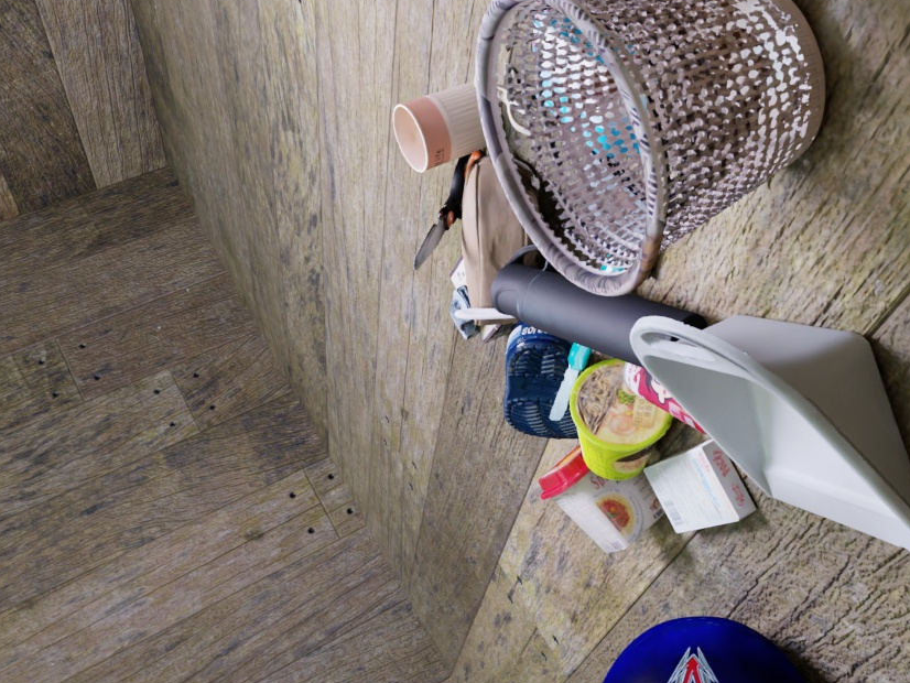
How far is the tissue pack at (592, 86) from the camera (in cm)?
92.2
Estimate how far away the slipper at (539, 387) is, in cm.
122.7
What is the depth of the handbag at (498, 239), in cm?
120.2
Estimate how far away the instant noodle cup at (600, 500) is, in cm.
123.4
